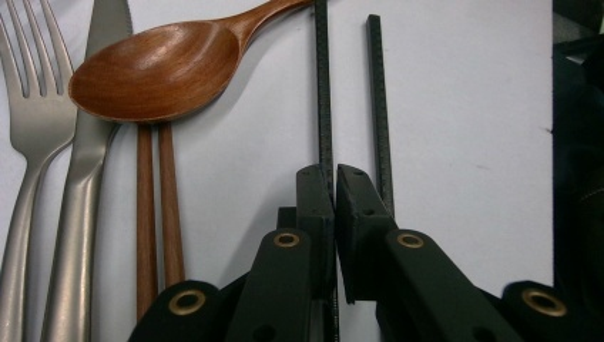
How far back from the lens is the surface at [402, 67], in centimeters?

Maybe 15.2cm.

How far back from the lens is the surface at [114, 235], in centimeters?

Maybe 10.5cm.

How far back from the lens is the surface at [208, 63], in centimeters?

Maybe 12.0cm.

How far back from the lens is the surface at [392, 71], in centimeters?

Maybe 15.0cm.

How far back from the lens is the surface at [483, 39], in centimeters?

Maybe 16.8cm.

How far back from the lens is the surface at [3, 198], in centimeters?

Maybe 10.6cm.

